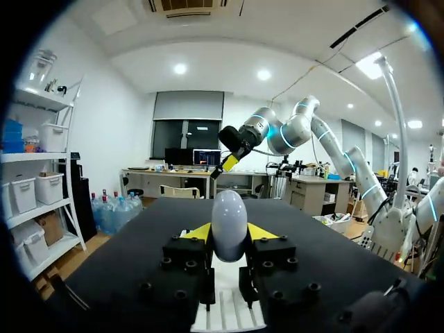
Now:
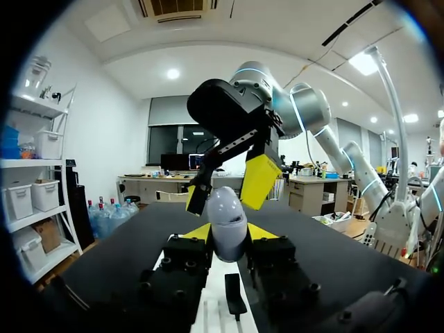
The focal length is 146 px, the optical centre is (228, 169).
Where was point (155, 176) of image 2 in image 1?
[159, 170]
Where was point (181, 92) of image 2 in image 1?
[187, 87]
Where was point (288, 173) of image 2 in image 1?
[291, 172]
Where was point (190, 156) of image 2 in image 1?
[194, 151]
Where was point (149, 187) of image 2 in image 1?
[152, 181]
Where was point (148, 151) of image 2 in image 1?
[152, 145]
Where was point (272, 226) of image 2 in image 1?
[273, 225]
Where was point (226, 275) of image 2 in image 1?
[240, 268]
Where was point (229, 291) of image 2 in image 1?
[242, 282]
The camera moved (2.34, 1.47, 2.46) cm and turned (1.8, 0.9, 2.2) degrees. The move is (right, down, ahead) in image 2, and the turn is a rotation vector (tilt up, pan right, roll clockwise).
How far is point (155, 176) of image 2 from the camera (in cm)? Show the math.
Same point in image 1: (159, 170)
Lens distortion: too large to triangulate
Depth by eye ≈ 223.3 cm
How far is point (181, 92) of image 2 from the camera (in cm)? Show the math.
Same point in image 1: (187, 87)
Lens distortion: too large to triangulate
Depth by eye ≈ 263.8 cm
